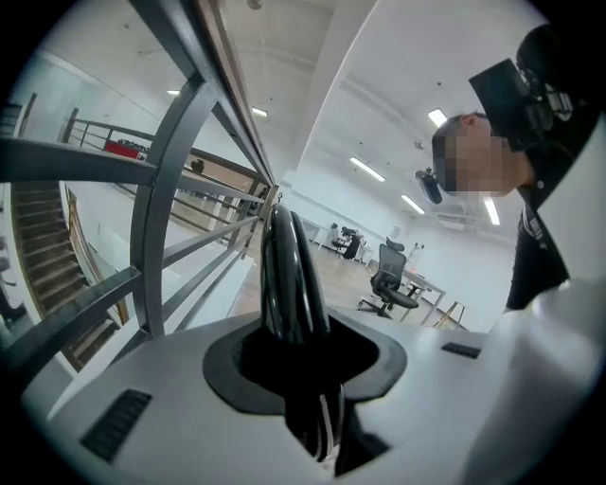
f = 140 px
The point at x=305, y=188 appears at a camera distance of 505 centimetres.
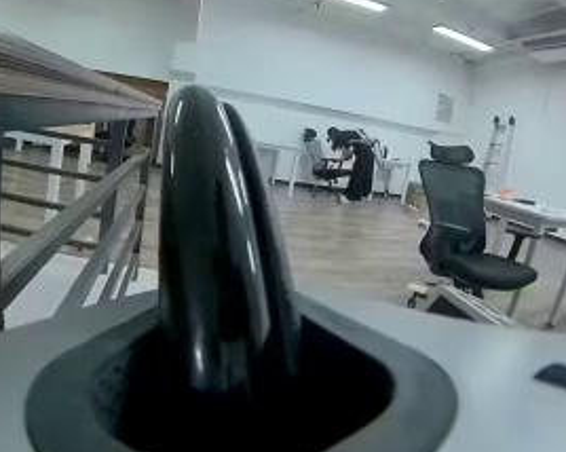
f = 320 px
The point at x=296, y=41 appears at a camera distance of 475 centimetres.
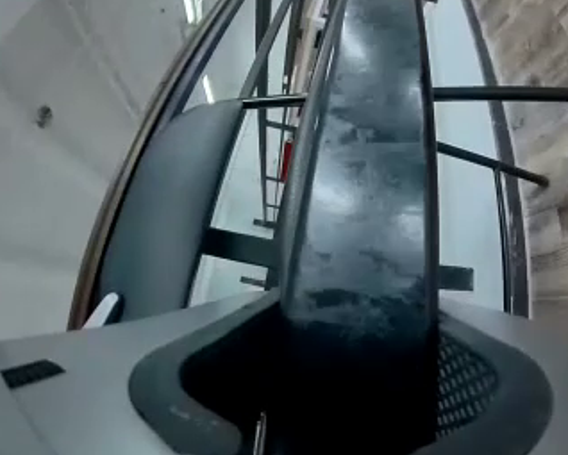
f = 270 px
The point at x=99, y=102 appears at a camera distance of 334 centimetres.
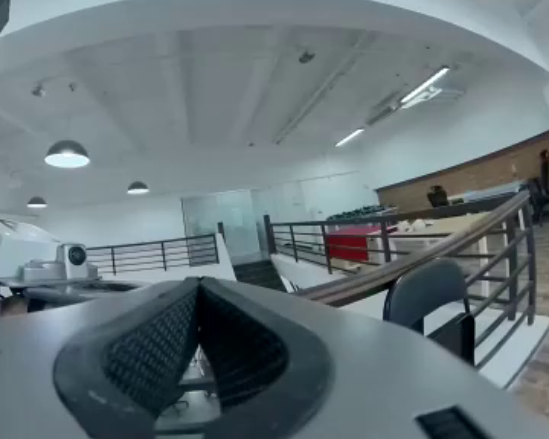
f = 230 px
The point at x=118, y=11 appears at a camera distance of 55 centimetres.
